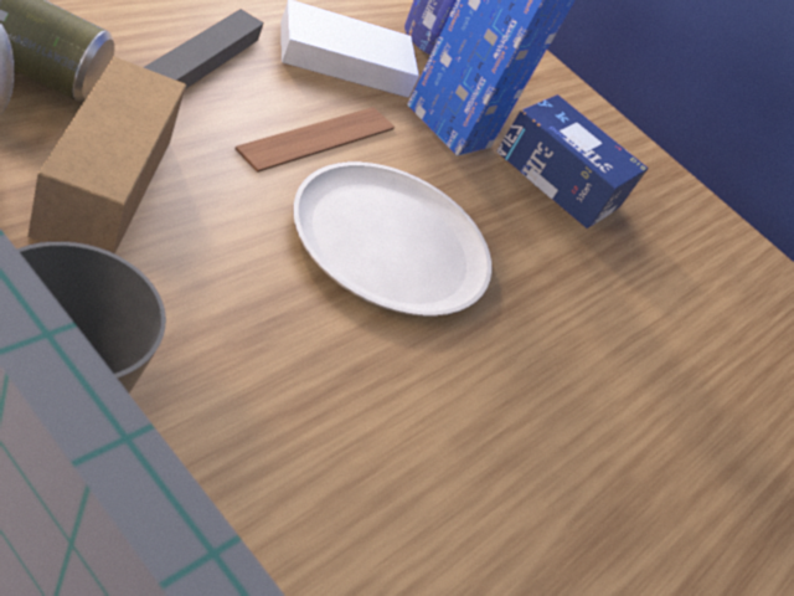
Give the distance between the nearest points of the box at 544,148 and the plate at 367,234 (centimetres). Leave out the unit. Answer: 11.1
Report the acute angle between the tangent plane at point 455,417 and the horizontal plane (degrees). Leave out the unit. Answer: 0
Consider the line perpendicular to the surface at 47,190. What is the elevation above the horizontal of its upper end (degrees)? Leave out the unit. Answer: 0
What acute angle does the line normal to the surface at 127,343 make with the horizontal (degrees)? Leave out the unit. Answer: 9
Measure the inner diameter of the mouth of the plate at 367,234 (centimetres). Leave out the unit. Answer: 14.7
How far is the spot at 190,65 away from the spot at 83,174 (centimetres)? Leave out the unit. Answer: 20.2
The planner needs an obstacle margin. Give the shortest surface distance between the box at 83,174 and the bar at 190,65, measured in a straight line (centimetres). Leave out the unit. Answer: 3.0
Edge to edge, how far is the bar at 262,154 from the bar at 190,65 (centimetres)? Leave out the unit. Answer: 6.3
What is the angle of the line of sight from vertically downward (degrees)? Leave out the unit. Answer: 49
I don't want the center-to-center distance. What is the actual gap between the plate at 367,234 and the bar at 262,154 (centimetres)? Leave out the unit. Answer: 2.3
